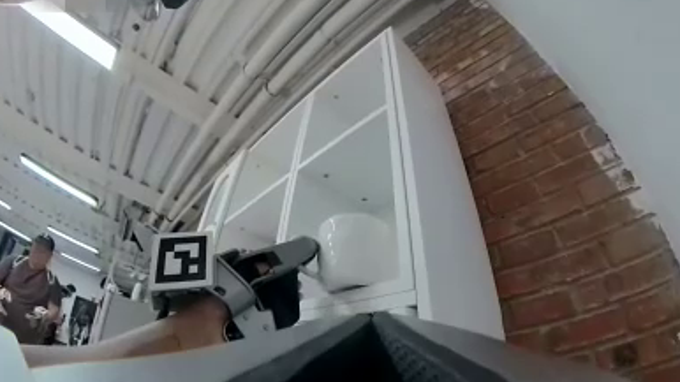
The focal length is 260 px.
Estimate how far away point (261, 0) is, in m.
1.41
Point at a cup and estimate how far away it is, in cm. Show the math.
Location: (356, 252)
Opposite edges: (353, 212), (358, 287)
Span in pixels = sqrt((358 - 353)**2 + (287 - 212)**2) = 75 px
True span ~ 9.5 cm
Distance from the camera = focal length * true span / span in pixels = 260 * 9.5 / 75 = 32.9 cm
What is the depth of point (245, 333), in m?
0.23
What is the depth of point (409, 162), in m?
0.36
